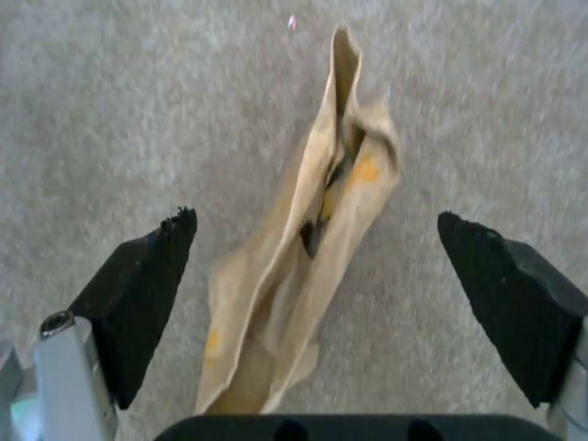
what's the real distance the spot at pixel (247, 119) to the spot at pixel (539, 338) ~22.3 cm.
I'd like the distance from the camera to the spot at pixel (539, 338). ~7.9 cm.
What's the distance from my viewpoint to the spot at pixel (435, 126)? ~24.4 cm.
